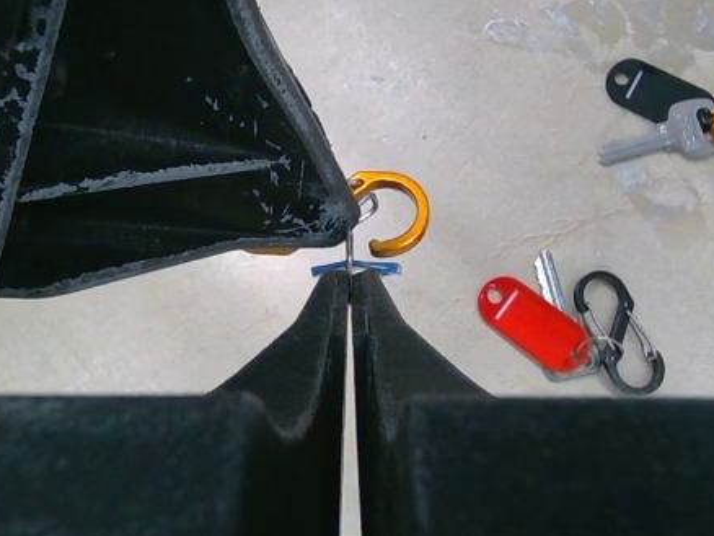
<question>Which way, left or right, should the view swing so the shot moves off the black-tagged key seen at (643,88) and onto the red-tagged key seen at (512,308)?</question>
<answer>Left.</answer>
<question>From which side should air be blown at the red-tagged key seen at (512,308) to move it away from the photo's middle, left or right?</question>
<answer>Left.</answer>
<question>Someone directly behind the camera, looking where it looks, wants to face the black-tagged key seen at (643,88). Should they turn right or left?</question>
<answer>Right.</answer>
